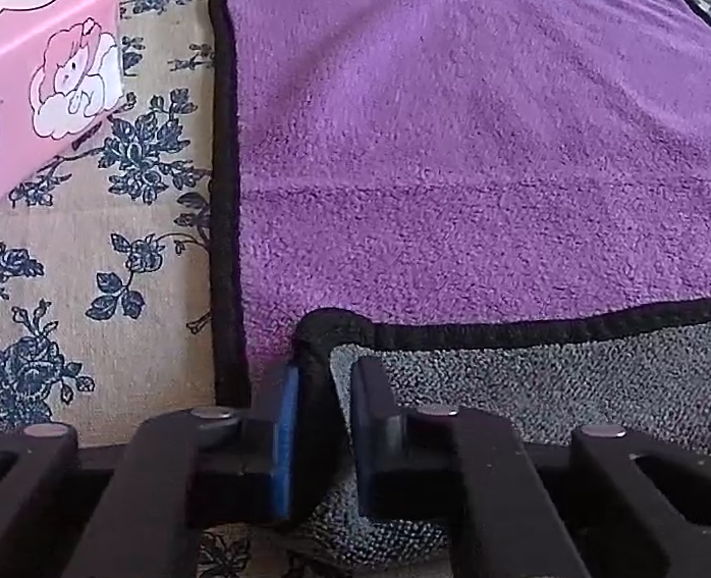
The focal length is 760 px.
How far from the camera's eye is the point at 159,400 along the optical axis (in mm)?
169

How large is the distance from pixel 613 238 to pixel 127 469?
17.6 centimetres

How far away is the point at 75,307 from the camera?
0.185 meters

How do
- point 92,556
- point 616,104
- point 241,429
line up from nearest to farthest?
1. point 92,556
2. point 241,429
3. point 616,104

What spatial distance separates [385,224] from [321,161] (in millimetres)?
33

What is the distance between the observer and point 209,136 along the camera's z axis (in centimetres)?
24.4

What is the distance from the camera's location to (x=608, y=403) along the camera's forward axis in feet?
0.544

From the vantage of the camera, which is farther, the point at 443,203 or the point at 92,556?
the point at 443,203

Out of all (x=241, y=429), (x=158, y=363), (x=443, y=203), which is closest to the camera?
(x=241, y=429)

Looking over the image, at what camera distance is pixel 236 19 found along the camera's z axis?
29.7cm

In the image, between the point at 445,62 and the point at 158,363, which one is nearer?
the point at 158,363

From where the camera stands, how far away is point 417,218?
218mm

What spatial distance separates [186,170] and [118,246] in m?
0.039

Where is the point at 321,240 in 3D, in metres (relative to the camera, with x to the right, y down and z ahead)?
(-0.009, -0.013, 0.207)

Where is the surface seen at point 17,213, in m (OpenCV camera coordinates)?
(-0.099, -0.020, 0.206)

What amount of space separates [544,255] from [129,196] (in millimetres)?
122

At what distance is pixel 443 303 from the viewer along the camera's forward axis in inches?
7.68

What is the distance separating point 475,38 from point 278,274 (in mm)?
166

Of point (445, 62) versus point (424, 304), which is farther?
point (445, 62)

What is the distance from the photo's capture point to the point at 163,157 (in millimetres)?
233

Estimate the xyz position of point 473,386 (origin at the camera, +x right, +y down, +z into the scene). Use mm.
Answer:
(26, 22, 168)

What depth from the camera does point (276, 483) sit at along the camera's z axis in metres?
0.096

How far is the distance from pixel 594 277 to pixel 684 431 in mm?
62
